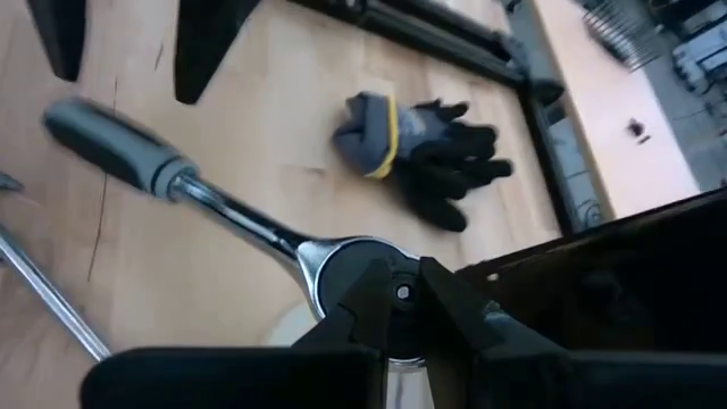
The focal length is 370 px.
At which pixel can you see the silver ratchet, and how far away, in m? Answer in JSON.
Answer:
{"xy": [227, 210], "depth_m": 0.134}

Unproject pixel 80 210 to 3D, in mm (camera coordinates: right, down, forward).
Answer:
(-154, 2, 196)

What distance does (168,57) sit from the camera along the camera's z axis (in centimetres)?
25.7

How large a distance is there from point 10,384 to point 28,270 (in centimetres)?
5.0

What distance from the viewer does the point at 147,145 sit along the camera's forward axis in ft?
0.472

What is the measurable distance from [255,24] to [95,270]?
0.228 meters

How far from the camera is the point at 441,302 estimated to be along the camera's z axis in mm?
74

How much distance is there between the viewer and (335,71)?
1.124 ft

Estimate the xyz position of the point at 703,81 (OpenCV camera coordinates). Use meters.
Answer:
(3.601, -1.335, 3.876)

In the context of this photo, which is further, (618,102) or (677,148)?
(677,148)

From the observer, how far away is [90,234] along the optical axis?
0.195 m

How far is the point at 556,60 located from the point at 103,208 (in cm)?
113.8

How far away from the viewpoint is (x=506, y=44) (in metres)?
0.501

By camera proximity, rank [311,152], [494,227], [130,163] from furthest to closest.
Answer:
[494,227] → [311,152] → [130,163]

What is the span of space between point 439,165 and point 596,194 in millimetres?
737

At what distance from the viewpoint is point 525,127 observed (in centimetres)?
49.4

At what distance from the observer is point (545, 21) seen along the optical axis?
42.72 inches

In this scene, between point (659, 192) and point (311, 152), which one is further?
point (659, 192)
